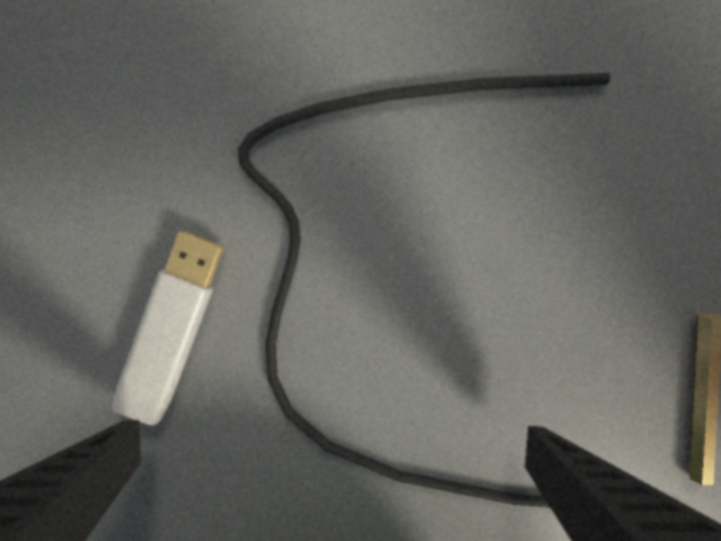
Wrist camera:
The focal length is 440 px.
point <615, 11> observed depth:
12.1 cm
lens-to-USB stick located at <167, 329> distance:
12.1 cm
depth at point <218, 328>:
12.8 cm
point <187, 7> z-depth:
11.8 cm
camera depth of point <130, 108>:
12.1 cm
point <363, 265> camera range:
12.7 cm
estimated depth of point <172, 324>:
12.0 cm
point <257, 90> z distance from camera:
12.1 cm
